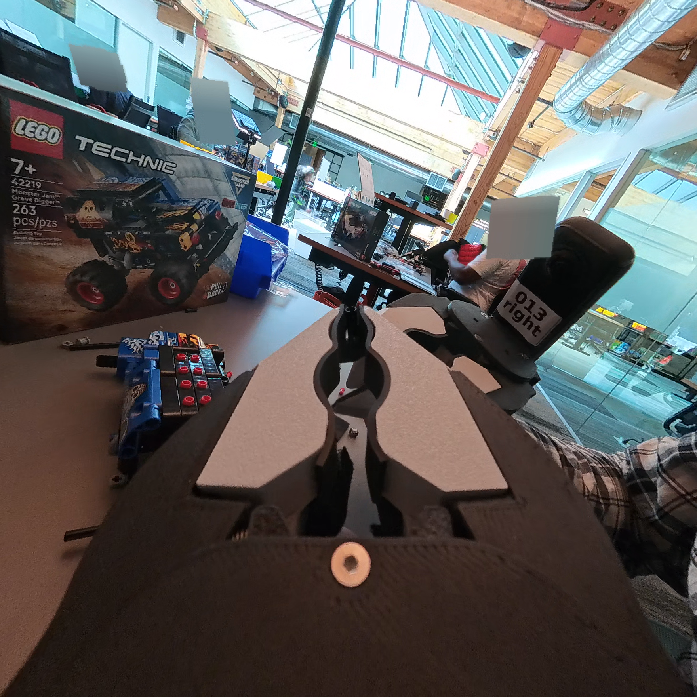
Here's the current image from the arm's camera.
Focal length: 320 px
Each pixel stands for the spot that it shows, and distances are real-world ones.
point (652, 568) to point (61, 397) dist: 53.4 cm.
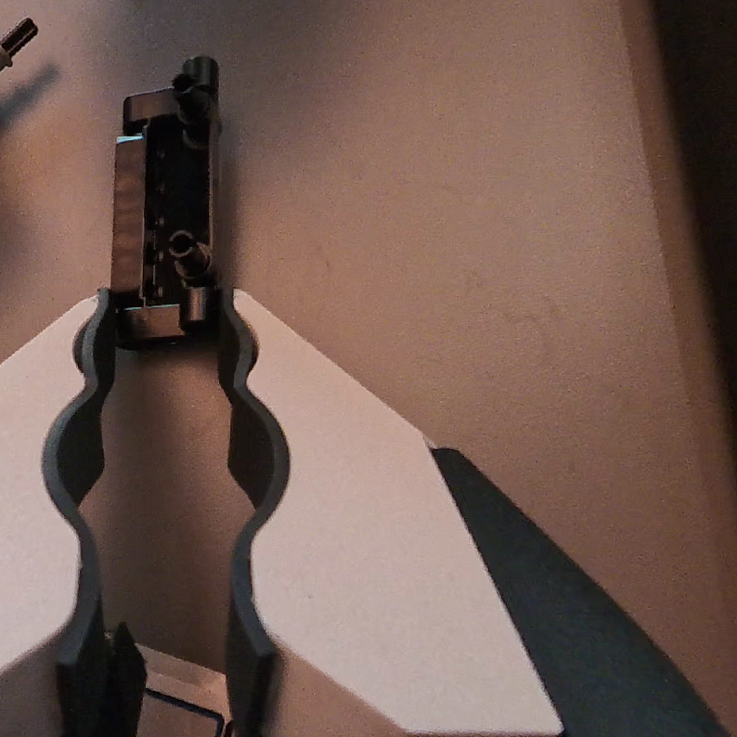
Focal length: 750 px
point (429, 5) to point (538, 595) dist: 13.5 cm.
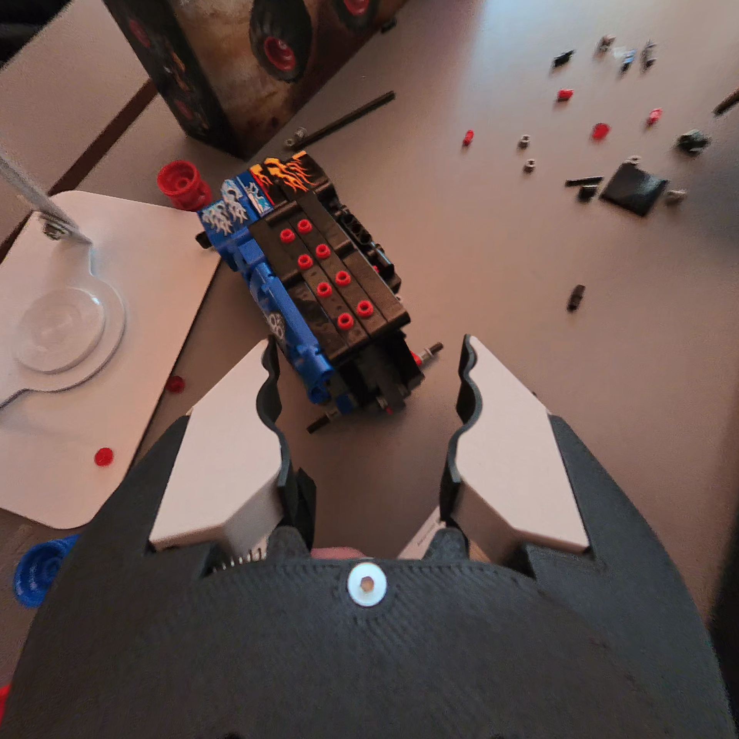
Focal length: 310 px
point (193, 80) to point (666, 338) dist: 34.0 cm.
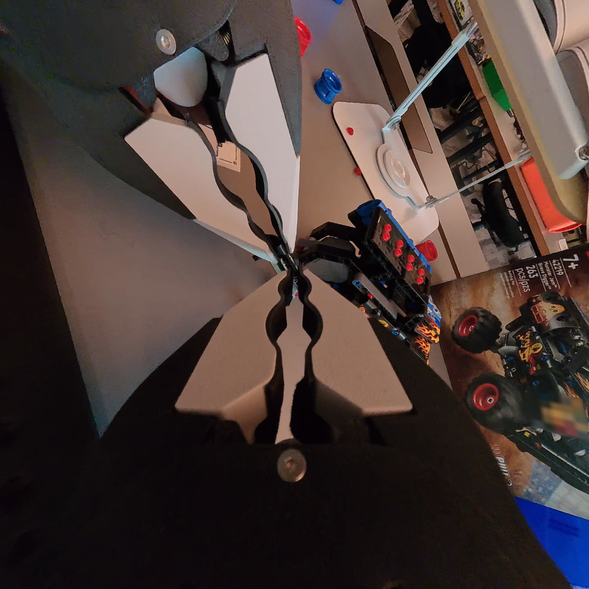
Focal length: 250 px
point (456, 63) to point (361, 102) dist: 159.9 cm.
